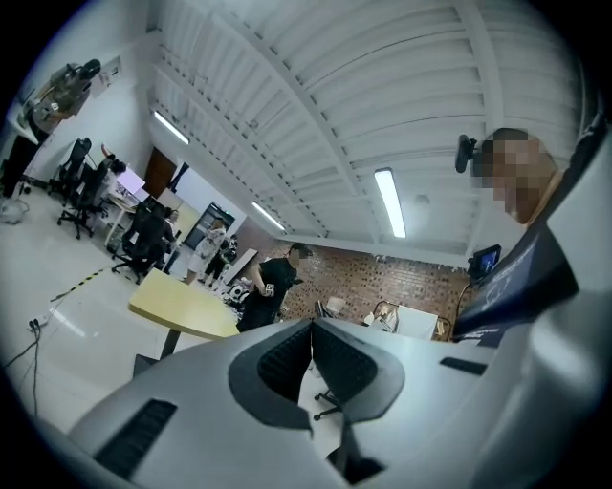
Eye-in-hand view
Q: What's the depth to the table near (183, 307)?
Options: 0.29 metres | 2.77 metres | 0.62 metres | 1.31 metres
A: 0.62 metres
Q: Based on this photo, what's the distance between the spot at pixel (336, 114) and the table near (183, 307)?
Options: 0.72 metres | 0.41 metres | 2.24 metres | 1.27 metres
A: 2.24 metres
Q: From where the camera is, is the spot at pixel (186, 220) the more distant one compared to the spot at pixel (366, 212)?
Options: No | Yes
A: Yes
Q: The spot at pixel (190, 266) closer than the spot at pixel (432, 312)?
Options: Yes | No
A: No
Q: What distance is the spot at pixel (336, 114) from the camera at?
Options: 0.77 metres | 0.45 metres | 1.31 metres
A: 1.31 metres
Q: what depth is the spot at pixel (251, 125) at
Options: 3.54 metres | 1.88 metres
A: 1.88 metres
Q: How far away does the spot at pixel (330, 126) sit from the point where this was shot?
Options: 2.32 metres | 3.62 metres | 1.48 metres
A: 1.48 metres
Q: Let me check the distance from the spot at pixel (190, 266) to the spot at pixel (330, 126).
Options: 0.86 metres | 1.68 metres | 3.27 metres
A: 3.27 metres
